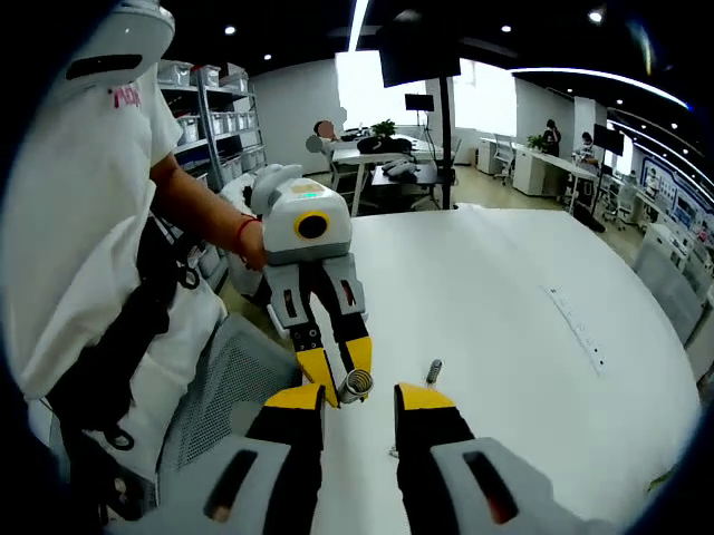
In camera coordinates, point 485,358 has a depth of 35.1 centimeters.
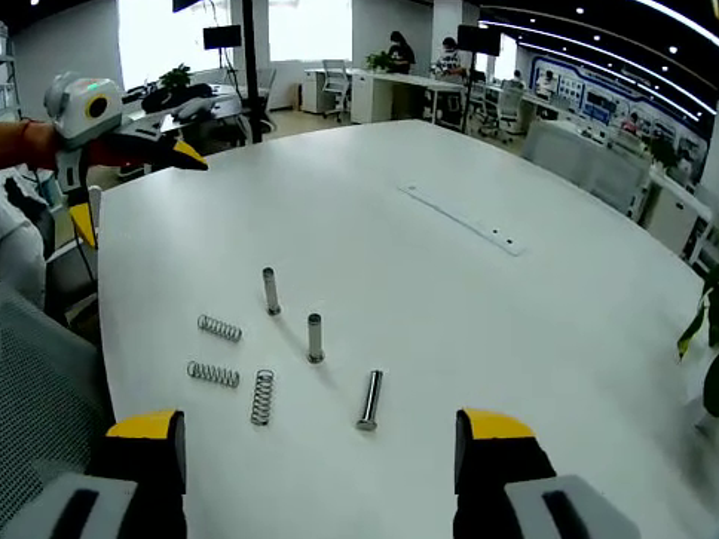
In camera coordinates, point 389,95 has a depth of 366.5 centimeters.
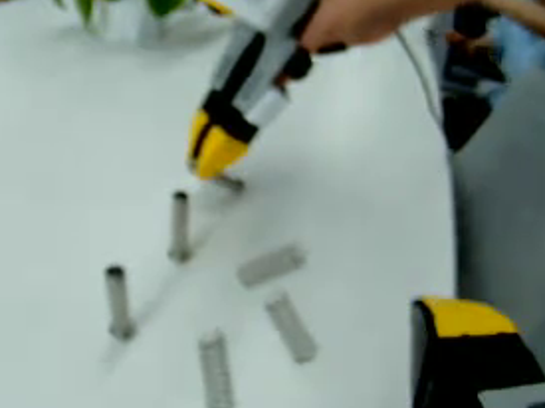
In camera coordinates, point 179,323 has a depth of 26.2 centimeters.
